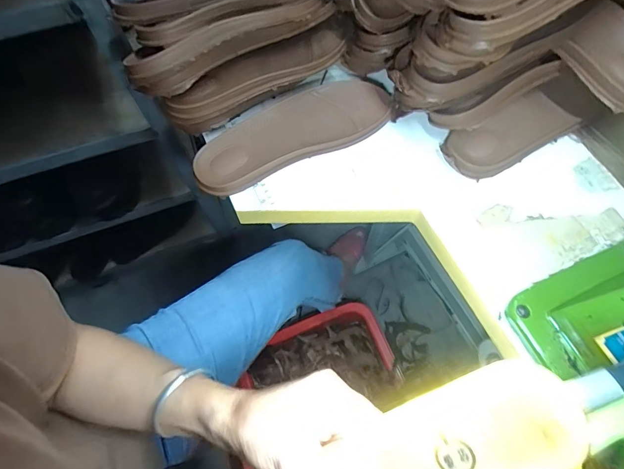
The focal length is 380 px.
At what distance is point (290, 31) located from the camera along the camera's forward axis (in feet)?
1.549

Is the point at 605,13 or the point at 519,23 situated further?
the point at 605,13

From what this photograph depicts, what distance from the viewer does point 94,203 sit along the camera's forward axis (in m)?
0.805

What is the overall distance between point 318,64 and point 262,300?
36.0cm

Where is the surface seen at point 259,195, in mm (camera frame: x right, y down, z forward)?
(-68, -50, 475)

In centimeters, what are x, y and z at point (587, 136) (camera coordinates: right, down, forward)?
(37.3, -13.3, 50.6)

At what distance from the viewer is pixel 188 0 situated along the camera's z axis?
426 mm

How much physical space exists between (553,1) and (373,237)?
2.550 ft

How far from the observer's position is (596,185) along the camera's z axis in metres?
0.471

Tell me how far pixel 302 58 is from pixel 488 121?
0.851 feet

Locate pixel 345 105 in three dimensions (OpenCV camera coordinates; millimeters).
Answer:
(46, -179, 512)

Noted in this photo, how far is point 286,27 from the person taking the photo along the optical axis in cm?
46.4

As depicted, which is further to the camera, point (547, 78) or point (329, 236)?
point (329, 236)

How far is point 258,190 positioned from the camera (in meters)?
0.478

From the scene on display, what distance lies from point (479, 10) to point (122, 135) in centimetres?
59.9

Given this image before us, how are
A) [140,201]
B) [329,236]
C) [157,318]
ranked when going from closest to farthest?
[157,318], [140,201], [329,236]

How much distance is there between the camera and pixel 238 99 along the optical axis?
47.4cm

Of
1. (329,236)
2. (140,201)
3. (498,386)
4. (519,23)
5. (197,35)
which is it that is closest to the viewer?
(498,386)

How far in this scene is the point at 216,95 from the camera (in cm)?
46.8

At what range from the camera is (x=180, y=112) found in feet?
1.511

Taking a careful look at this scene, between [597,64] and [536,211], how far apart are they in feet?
0.617

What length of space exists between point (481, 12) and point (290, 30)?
0.227 metres

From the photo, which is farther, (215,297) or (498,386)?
(215,297)
